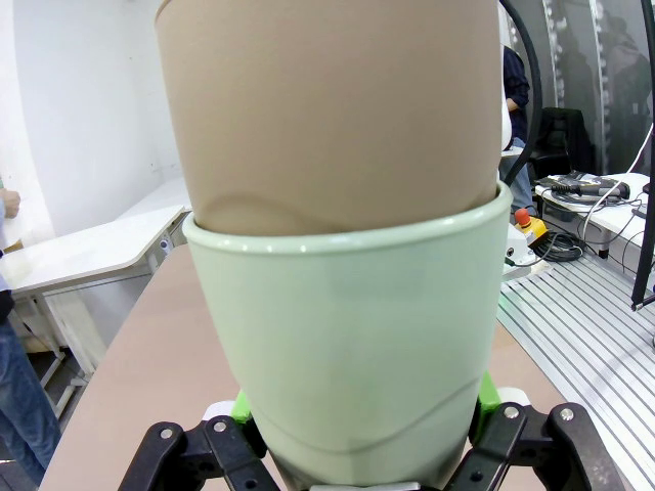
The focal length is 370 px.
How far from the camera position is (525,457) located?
0.081 metres

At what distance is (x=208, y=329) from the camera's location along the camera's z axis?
561 mm

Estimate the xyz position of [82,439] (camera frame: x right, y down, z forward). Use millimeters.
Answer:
(-313, 236, 350)

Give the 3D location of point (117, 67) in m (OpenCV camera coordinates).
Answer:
(-1.703, -1.484, 2.352)

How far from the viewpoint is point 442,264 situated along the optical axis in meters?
0.063

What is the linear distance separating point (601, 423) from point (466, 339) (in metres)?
0.536

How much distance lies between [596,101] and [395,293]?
3676mm

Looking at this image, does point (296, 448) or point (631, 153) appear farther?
point (631, 153)

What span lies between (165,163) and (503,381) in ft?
11.430

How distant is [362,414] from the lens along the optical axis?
0.074 m

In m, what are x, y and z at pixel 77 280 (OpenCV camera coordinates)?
(-0.781, 0.087, 0.957)

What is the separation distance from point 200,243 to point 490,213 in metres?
0.055

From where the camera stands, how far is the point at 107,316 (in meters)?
1.748

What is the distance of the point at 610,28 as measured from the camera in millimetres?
2020

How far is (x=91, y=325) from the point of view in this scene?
1.676m

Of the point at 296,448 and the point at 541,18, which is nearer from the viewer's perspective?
the point at 296,448

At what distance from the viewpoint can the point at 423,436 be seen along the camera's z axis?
0.263 feet

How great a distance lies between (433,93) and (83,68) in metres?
2.759

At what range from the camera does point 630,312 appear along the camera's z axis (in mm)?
576

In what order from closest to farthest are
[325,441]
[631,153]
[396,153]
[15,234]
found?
[396,153]
[325,441]
[15,234]
[631,153]

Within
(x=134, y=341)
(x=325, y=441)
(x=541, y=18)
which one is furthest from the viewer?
(x=541, y=18)

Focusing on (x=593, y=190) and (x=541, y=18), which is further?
(x=541, y=18)

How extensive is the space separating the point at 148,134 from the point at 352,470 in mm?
3469
